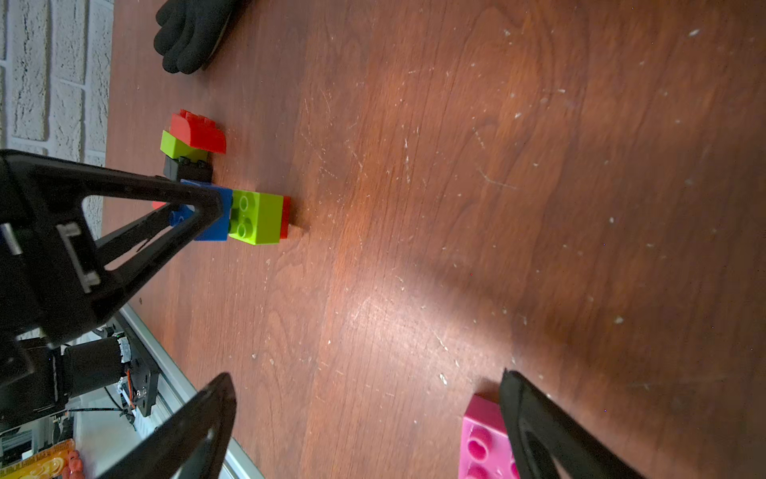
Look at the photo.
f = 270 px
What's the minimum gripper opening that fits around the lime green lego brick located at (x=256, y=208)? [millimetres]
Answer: about 33 mm
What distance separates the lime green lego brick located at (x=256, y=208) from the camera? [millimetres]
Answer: about 173 mm
